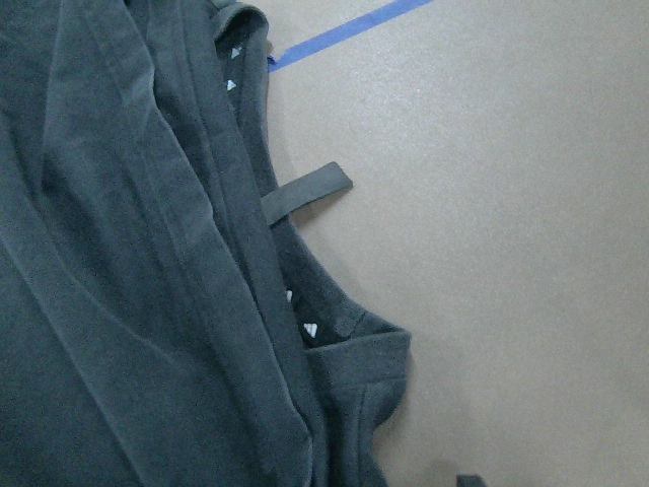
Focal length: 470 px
From where this photo was taken, how far away is the surface at x=462, y=251 (mm)? Reply in plain English.
Answer: Roughly 187 millimetres.
Of the surface at x=240, y=35 and the surface at x=285, y=230, is the latter farther from the camera? Reply YES or NO.
Answer: NO.
What distance separates the surface at x=285, y=230 from the surface at x=462, y=251 (mm)? Reply in plain English.
Answer: Best guess: 74 millimetres.
Estimate how far from the lens the surface at x=437, y=64 is. Answer in mm. Reply in plain English.
Answer: Its depth is about 223 millimetres.
Not the pixel distance, the real one: how far is the surface at x=437, y=64 from the surface at x=145, y=69 (mm)? Reply in plain English.
Answer: Looks like 148 millimetres.
Estimate the distance between the camera and the surface at x=286, y=129. Answer in mm. Reply in plain English.
Answer: It's roughly 226 millimetres from the lens.
